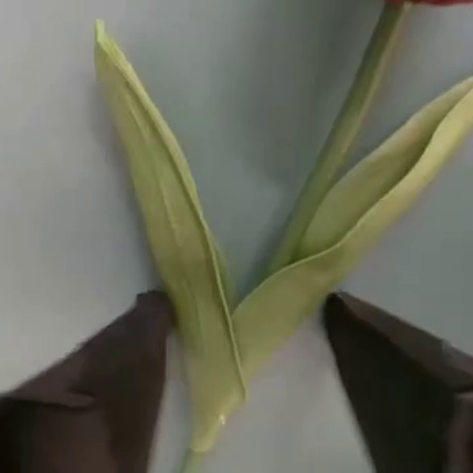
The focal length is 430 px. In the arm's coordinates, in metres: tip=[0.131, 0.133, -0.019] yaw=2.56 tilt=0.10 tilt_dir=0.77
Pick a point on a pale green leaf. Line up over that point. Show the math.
Pale green leaf: at (185, 250)
Going straight down, the gripper lands at: (259, 309)
Offset right in the picture ≈ -0.017 m
Offset up in the picture ≈ 0.022 m
Picture right, in the arm's axes = (cos(yaw), sin(yaw)) = (cos(2.56), sin(2.56)) = (-0.836, 0.549)
Picture up, in the arm's axes = (-sin(yaw), cos(yaw)) = (-0.549, -0.836)
Move = offset right · picture right + offset up · picture up = -0.017 · (-0.836, 0.549) + 0.022 · (-0.549, -0.836) = (0.002, -0.028) m
Goal = tip + move = (0.131, 0.133) + (0.002, -0.028) = (0.133, 0.105) m
Length of the move = √(0.002² + (-0.028)²) = 0.028 m
Lined up already (within 0.02 m)? 0.028 ≥ 0.02, so no
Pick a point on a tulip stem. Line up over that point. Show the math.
Tulip stem: at (339, 143)
Going straight down, the gripper lands at: (259, 309)
Offset right in the picture ≈ 0.013 m
Offset up in the picture ≈ 0.044 m
Picture right, in the arm's axes = (cos(yaw), sin(yaw)) = (cos(2.56), sin(2.56)) = (-0.836, 0.549)
Picture up, in the arm's axes = (-sin(yaw), cos(yaw)) = (-0.549, -0.836)
Move = offset right · picture right + offset up · picture up = 0.013 · (-0.836, 0.549) + 0.044 · (-0.549, -0.836) = (-0.035, -0.030) m
Goal = tip + move = (0.131, 0.133) + (-0.035, -0.030) = (0.096, 0.103) m
Length of the move = √((-0.035)² + (-0.030)²) = 0.046 m
Lined up already (within 0.02 m)? 0.046 ≥ 0.02, so no
